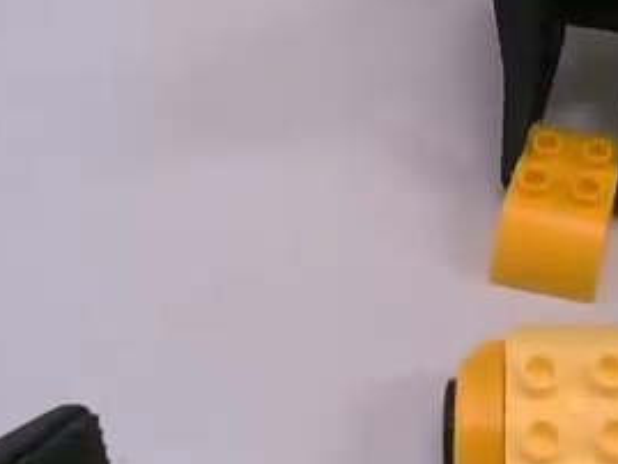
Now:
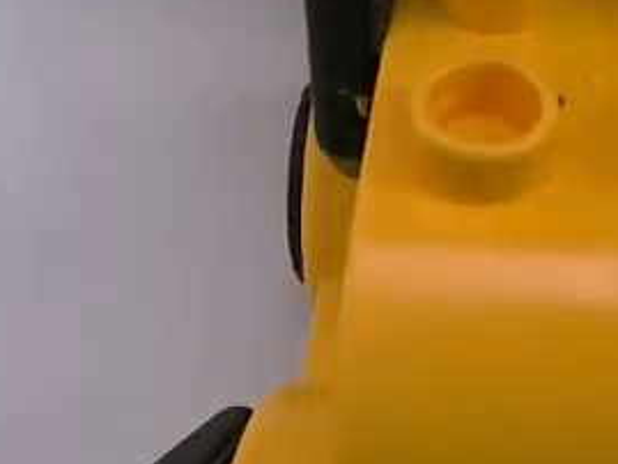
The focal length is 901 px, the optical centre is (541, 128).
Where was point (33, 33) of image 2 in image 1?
[258, 346]
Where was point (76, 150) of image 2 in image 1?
[306, 422]
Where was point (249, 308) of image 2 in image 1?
out of view
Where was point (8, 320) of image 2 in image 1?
out of view
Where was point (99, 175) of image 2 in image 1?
[323, 437]
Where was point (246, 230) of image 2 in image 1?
[411, 461]
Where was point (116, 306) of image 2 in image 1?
out of view
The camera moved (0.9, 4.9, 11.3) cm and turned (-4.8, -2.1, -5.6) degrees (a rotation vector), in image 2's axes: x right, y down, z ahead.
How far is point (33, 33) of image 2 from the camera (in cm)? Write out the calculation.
Match in image 1: (258, 346)
Lens distortion: small
With the camera's turn undone = (258, 346) rotated by (4.8, 2.1, 5.6) degrees = (282, 240)
Parallax in x = 282 − 33 = 249 px
Pixels from centre = 282 − 541 = -259 px
Depth = (focal length × move right − pixels from centre × move ahead) / parallax = (901 × 0.9 − (-259) × 11.3) / 249 = (810.9 − (-2926.7)) / 249 = 3737.6 / 249 = 15.0 cm
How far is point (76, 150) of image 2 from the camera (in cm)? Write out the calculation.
Match in image 1: (306, 422)
Lens distortion: small
With the camera's turn undone = (306, 422) rotated by (4.8, 2.1, 5.6) degrees = (323, 317)
Parallax in x = 323 − 76 = 247 px
Pixels from centre = 323 − 541 = -218 px
Depth = (focal length × move right − pixels from centre × move ahead) / parallax = (901 × 0.9 − (-218) × 11.3) / 247 = (810.9 − (-2463.4)) / 247 = 3274.3 / 247 = 13.3 cm
